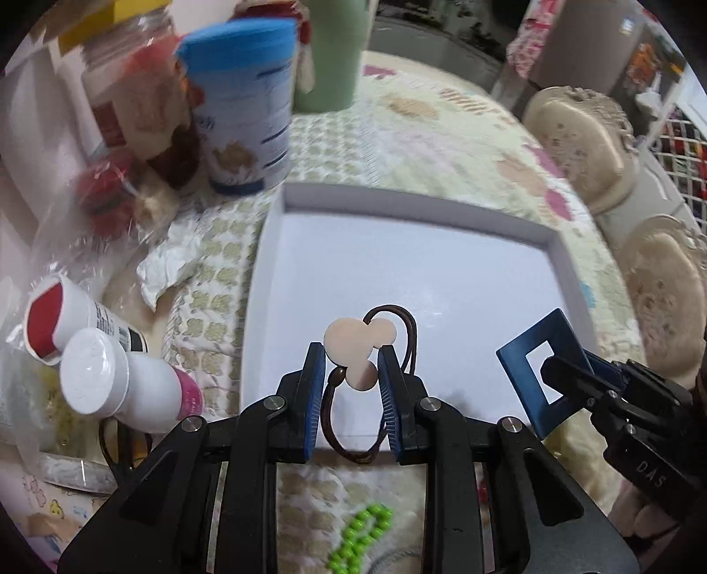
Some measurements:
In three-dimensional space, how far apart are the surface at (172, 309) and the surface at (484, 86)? 2.749 m.
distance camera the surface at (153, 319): 0.186 m.
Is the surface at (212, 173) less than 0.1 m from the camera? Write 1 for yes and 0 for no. 0
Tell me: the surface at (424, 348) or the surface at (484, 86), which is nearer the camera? The surface at (424, 348).
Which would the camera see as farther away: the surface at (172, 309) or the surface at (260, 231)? The surface at (260, 231).
